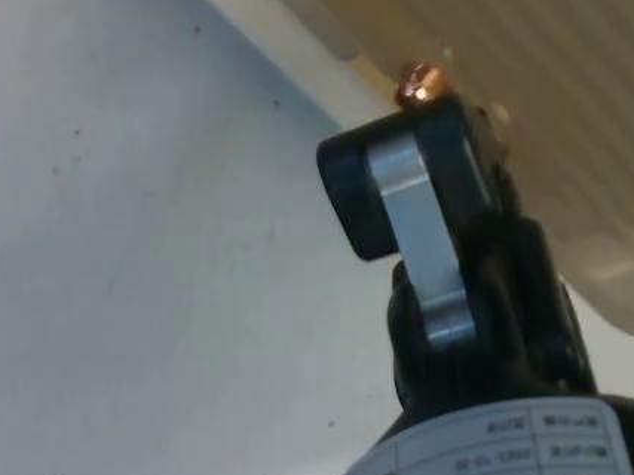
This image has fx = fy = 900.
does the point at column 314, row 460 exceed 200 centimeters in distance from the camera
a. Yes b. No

b

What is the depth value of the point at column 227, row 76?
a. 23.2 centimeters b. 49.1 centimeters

b

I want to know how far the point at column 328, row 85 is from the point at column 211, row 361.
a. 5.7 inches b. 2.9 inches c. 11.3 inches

c

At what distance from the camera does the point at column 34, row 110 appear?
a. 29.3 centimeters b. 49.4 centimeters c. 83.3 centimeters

b

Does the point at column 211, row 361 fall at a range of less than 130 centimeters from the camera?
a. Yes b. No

a

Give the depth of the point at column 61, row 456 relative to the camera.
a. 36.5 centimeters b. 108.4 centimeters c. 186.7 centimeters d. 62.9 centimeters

d

